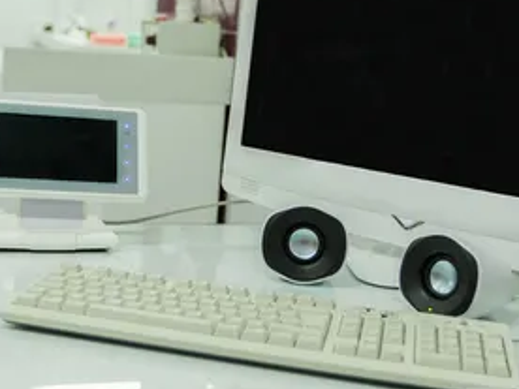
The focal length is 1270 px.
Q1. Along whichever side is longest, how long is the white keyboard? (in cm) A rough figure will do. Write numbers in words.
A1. Forty-four centimetres

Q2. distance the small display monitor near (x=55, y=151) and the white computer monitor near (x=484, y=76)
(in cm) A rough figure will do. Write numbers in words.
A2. Forty-nine centimetres

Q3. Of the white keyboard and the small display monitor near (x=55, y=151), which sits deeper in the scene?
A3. The small display monitor

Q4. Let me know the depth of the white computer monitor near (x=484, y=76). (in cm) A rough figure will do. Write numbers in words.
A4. One hundred twenty-four centimetres

